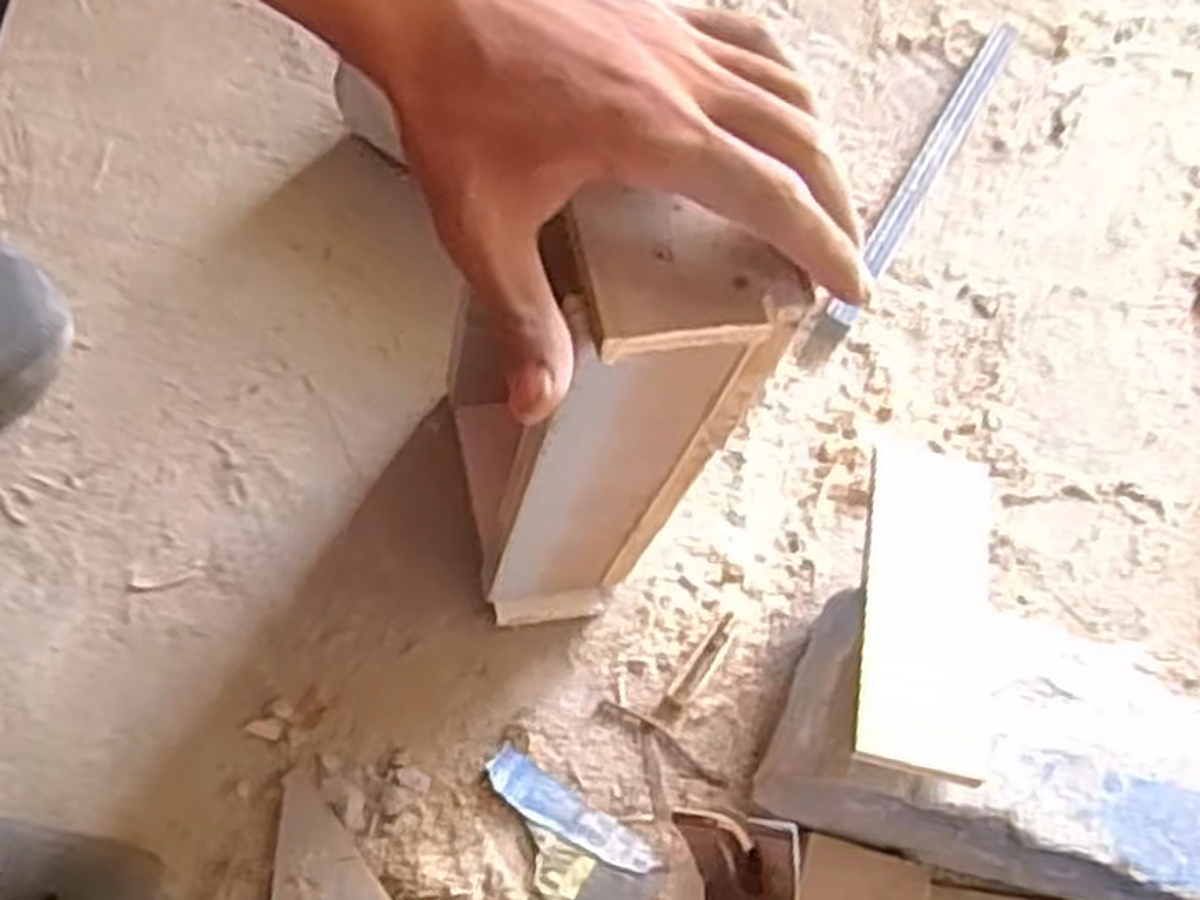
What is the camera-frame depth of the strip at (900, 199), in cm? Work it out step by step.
Opposite edges: (1010, 26), (810, 367)
Real size parallel to the image plane ≈ 24.7 cm
Apparent size = √((1010 - 810)² + (367 - 26)²) = 395 px
Focal length ≈ 1120 px
Depth = focal length · real size / apparent size = 1120 · 24.7 / 395 = 70.0 cm
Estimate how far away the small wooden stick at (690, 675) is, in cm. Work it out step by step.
Opposite edges: (736, 616), (659, 722)
Real size parallel to the image plane ≈ 7.0 cm
Apparent size = √((736 - 659)² + (722 - 616)²) = 131 px
Depth = focal length · real size / apparent size = 1120 · 7.0 / 131 = 59.8 cm
